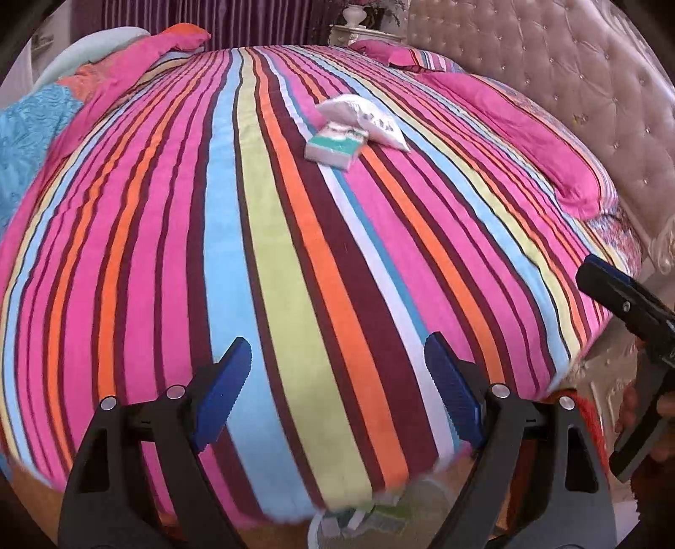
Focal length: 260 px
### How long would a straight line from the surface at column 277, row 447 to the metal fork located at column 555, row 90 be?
Not found

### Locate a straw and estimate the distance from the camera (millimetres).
Not found

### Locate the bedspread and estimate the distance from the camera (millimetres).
column 295, row 254, 188 millimetres

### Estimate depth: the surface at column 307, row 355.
148 millimetres

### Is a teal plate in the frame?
No

